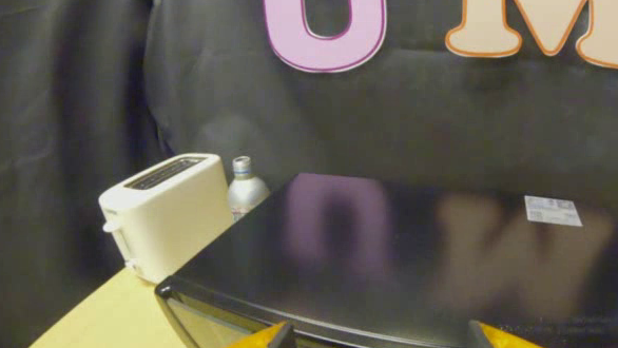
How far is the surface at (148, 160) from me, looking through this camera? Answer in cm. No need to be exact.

Maybe 86 cm.

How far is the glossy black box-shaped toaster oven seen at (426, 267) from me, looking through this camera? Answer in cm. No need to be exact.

Maybe 20 cm.

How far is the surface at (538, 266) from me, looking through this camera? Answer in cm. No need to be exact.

Maybe 18 cm.

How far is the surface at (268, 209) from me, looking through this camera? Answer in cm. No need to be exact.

Maybe 30 cm.

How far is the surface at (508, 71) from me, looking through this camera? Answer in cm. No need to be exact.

Maybe 47 cm.

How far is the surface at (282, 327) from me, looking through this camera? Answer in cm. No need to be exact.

Maybe 14 cm.

